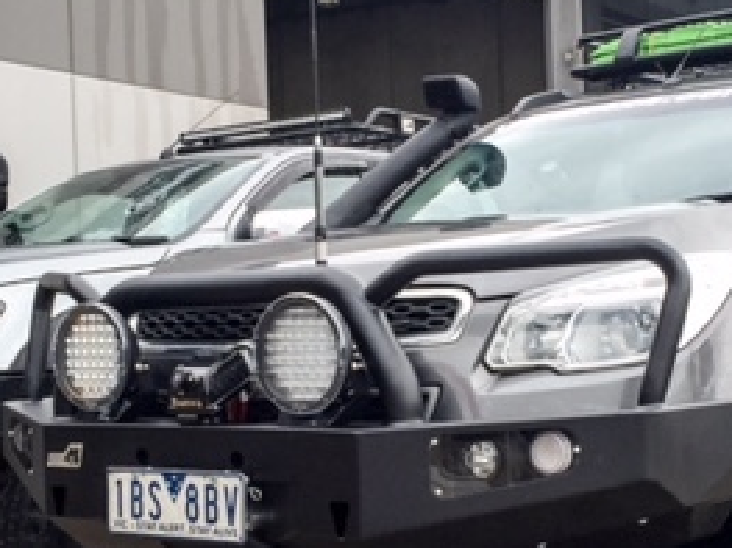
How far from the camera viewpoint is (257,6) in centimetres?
1480

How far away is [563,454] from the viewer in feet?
9.07

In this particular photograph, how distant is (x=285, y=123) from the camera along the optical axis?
653 centimetres

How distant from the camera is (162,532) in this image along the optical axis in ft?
10.1

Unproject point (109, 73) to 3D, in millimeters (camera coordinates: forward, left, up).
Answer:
(13157, 2193, 1714)

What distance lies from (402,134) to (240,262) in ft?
10.5

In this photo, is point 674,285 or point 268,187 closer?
point 674,285

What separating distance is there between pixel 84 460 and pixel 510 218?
1243mm

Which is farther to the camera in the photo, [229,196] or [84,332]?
[229,196]

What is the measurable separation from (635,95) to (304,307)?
6.02 feet

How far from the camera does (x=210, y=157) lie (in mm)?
6010

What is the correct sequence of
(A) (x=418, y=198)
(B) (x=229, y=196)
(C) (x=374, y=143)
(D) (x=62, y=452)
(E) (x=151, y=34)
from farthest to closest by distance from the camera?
1. (E) (x=151, y=34)
2. (C) (x=374, y=143)
3. (B) (x=229, y=196)
4. (A) (x=418, y=198)
5. (D) (x=62, y=452)

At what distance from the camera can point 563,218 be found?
3.52 meters

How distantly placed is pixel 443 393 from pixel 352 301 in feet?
0.82

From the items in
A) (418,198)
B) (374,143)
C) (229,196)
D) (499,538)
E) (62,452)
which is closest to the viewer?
(499,538)

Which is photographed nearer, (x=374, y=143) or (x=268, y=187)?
(x=268, y=187)

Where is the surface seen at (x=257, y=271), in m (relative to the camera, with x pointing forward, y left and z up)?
(3.11, 0.22, 0.00)

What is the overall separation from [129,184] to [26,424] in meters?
2.59

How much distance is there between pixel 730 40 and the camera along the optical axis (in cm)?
475

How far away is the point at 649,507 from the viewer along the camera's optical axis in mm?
2770

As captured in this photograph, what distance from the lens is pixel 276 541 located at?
9.47 ft

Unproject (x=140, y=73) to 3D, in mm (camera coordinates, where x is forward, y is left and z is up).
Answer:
(13455, 1976, 1754)

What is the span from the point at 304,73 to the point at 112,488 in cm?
2454
